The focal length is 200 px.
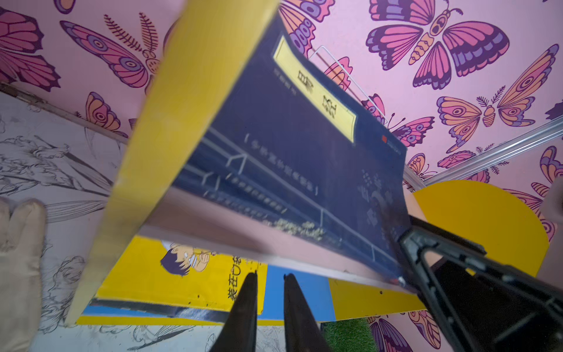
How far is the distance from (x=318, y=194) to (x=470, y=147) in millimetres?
786

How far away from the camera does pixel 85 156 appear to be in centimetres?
42.4

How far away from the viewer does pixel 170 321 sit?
0.381 metres

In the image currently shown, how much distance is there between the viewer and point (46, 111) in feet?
1.369

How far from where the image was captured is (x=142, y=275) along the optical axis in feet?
0.707

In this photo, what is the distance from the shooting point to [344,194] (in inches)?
5.55

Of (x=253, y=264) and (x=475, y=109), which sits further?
(x=475, y=109)

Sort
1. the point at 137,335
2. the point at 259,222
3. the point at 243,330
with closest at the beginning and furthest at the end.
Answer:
the point at 243,330, the point at 259,222, the point at 137,335

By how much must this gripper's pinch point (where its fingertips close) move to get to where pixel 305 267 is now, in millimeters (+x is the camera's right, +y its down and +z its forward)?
(22, 4, 27)

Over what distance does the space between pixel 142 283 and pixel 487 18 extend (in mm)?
693

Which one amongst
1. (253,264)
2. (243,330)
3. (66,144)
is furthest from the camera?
(66,144)

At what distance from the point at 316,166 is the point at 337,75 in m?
0.382

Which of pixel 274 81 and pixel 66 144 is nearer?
pixel 274 81

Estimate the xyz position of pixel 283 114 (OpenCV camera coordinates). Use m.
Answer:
(0.009, -0.036, 0.131)

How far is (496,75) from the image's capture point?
0.457 meters

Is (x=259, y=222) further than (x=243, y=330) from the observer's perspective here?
Yes

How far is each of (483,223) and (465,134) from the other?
36.8 centimetres

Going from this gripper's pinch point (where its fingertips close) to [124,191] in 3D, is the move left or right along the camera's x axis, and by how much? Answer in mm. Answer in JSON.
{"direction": "left", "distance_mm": 40}

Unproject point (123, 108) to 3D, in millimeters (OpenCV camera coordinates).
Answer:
(-344, -140, 465)

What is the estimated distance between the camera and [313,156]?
136 mm

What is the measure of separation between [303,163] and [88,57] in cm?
49.6

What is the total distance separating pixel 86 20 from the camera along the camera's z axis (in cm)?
34.1

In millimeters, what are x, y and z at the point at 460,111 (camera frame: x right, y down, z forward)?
(508, -151, 525)

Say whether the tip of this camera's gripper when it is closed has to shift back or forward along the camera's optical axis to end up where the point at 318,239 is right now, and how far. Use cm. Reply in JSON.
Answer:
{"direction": "forward", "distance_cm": 2.8}

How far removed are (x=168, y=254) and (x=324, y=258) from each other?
0.647ft

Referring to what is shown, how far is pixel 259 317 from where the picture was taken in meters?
0.358

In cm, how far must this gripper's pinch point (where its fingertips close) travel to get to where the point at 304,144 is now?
8.3
